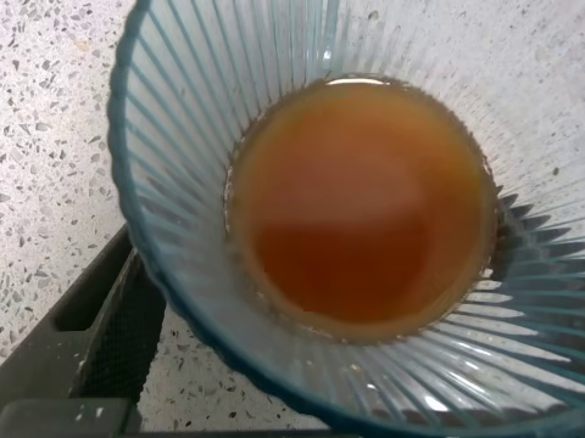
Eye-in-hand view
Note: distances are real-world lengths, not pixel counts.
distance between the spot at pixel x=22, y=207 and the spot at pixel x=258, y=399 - 0.119 m
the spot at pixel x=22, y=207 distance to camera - 0.156 m
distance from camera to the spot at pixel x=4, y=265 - 0.151 m
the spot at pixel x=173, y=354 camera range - 0.144 m
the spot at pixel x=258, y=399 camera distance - 0.141 m
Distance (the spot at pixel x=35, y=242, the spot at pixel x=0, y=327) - 0.033 m
